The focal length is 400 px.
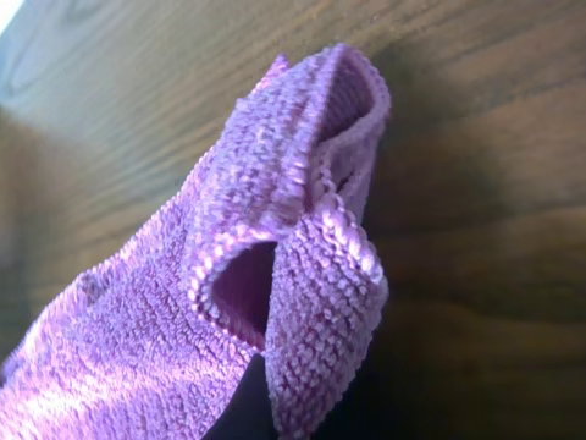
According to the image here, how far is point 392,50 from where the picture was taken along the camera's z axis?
106 millimetres

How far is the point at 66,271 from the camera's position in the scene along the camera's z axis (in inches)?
7.60

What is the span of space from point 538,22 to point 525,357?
0.069m

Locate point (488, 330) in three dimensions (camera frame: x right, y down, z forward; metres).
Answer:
(0.039, 0.022, 0.078)

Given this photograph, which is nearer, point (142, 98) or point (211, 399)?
point (211, 399)

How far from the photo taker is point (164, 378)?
0.399ft

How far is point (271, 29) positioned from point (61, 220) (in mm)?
152

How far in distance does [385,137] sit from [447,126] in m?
0.015

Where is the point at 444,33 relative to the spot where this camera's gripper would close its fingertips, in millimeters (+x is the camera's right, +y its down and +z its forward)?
(39, -80, 2)

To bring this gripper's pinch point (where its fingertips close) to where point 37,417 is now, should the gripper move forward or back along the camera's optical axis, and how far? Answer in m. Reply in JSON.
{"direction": "forward", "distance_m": 0.064}

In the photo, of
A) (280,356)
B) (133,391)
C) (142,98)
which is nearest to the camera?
(280,356)

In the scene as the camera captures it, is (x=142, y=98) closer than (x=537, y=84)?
No

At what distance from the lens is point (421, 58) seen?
10.0 cm

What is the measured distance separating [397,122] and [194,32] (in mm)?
112

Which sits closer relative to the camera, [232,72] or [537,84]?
[537,84]

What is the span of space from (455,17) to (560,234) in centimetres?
5.8

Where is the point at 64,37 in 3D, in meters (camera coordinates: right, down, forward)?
(-0.161, -0.128, 0.273)

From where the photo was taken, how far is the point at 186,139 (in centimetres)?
15.5

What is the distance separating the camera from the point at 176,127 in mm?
161

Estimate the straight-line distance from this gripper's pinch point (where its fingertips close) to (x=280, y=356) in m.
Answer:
0.024

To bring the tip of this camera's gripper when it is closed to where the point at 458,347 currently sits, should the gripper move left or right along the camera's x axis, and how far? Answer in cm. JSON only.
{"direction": "right", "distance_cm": 3.5}

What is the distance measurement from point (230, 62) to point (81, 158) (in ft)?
0.371

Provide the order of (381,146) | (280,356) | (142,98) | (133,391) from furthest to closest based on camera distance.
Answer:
(142,98)
(133,391)
(381,146)
(280,356)

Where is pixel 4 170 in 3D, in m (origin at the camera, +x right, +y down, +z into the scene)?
(-0.216, -0.037, 0.291)

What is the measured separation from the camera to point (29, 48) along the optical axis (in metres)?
0.322

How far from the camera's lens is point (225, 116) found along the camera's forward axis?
14.3cm

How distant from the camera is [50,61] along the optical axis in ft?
0.920
